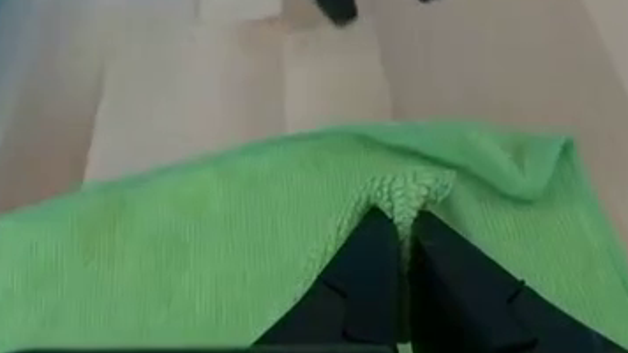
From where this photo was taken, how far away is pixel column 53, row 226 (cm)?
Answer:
25.0 cm or so.
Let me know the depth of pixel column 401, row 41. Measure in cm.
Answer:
I'd estimate 26.1 cm.
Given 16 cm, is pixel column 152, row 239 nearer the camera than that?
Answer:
Nope
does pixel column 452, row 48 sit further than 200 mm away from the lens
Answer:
Yep
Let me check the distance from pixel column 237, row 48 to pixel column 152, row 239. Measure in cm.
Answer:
About 10.4 cm, straight-line.
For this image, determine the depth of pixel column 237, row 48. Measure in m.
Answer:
Somewhere near 0.284 m.
